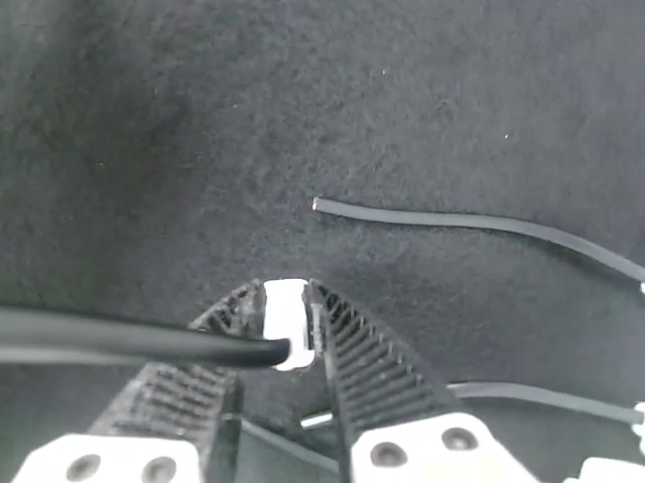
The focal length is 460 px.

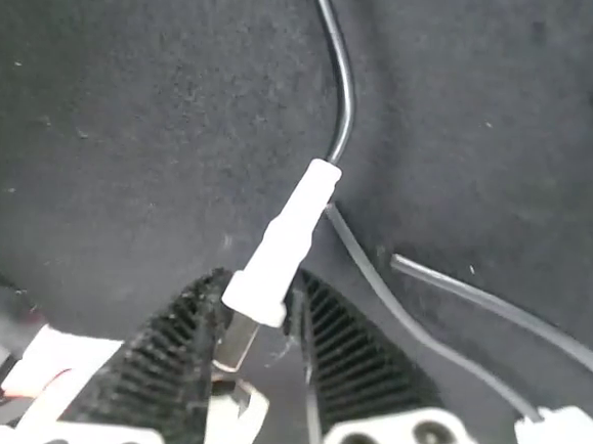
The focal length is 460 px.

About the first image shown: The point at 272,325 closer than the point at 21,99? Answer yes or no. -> Yes.
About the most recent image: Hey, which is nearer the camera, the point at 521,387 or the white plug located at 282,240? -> The white plug located at 282,240.
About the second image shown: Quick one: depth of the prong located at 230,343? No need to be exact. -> Approximately 5 inches.
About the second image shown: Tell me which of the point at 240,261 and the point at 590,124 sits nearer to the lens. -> The point at 590,124.
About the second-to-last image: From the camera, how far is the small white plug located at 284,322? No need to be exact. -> Approximately 5 inches.
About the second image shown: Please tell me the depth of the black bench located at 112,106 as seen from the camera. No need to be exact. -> Approximately 5 inches.
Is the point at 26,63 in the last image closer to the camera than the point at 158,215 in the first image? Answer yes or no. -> Yes.
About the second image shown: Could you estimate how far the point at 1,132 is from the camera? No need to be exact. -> Approximately 6 inches.
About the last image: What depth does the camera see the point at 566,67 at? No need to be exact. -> Approximately 5 inches.
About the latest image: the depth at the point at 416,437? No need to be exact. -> Approximately 3 inches.
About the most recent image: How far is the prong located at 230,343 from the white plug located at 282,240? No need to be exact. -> Approximately 1 inch.
